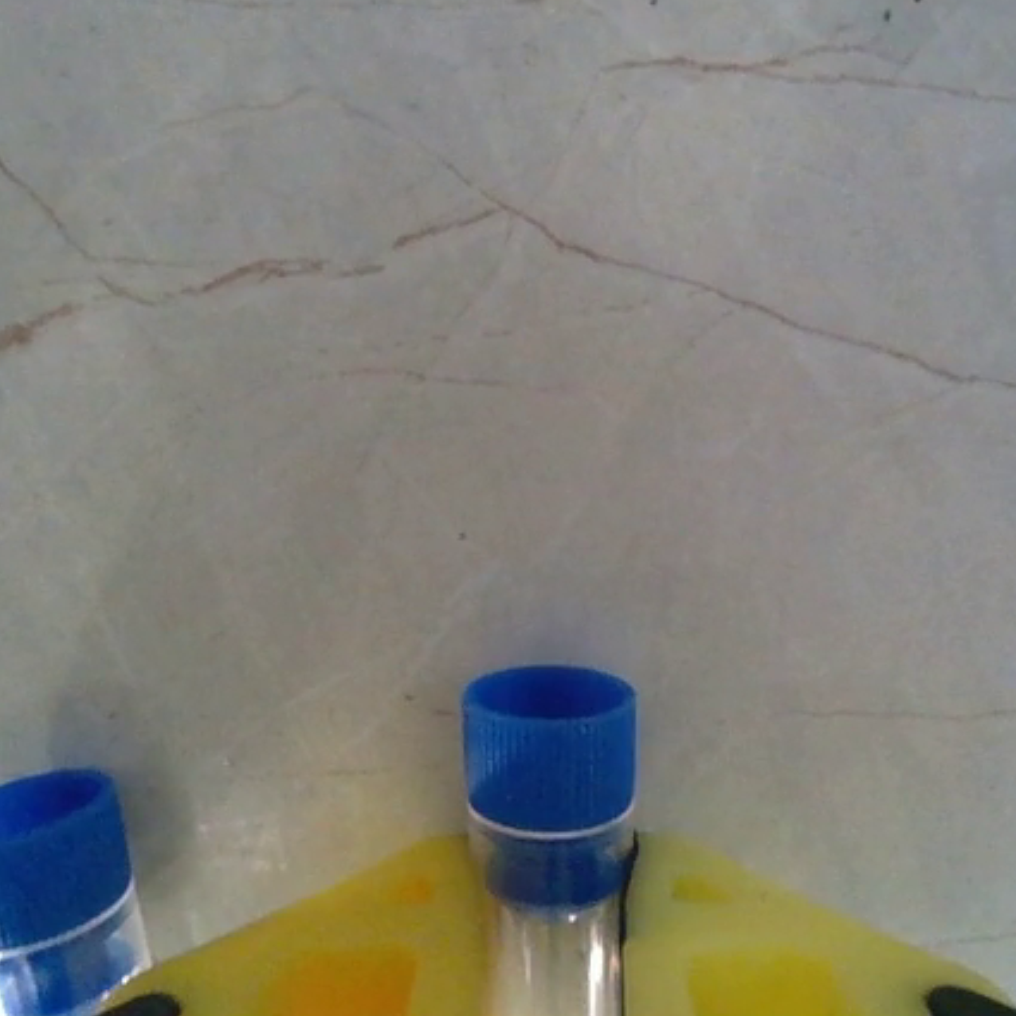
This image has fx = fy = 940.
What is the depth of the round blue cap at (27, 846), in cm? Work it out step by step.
True size ≈ 1.5 cm
Endpoints: (12, 783), (51, 938)
Apparent size = √((51 - 12)² + (938 - 783)²) = 160 px
Distance from the camera = focal length × true size / apparent size = 940 × 1.5 / 160 = 8.8 cm
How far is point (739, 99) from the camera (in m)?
0.082
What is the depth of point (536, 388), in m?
0.086
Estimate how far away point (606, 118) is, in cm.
8.2
